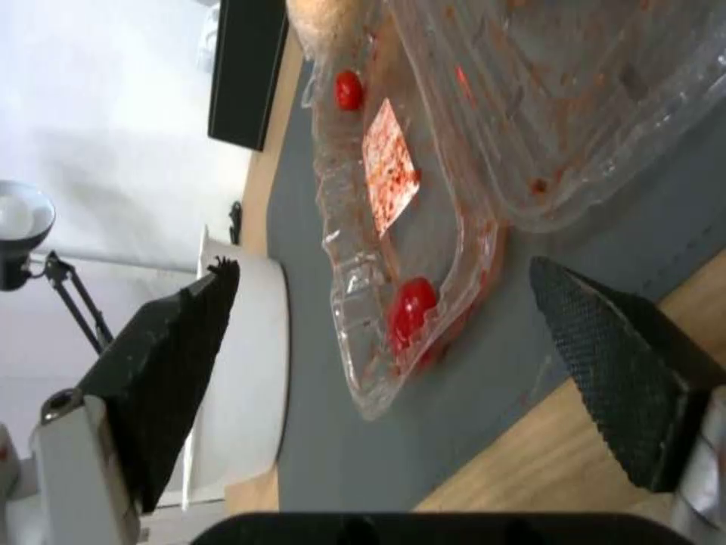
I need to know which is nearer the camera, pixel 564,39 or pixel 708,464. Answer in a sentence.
I'd say pixel 708,464.
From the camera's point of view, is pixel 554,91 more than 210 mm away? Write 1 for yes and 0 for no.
0
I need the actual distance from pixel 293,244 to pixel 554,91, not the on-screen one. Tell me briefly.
~321 mm
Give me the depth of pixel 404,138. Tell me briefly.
Around 207 mm.
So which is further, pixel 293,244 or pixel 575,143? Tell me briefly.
Pixel 293,244, I'd say.
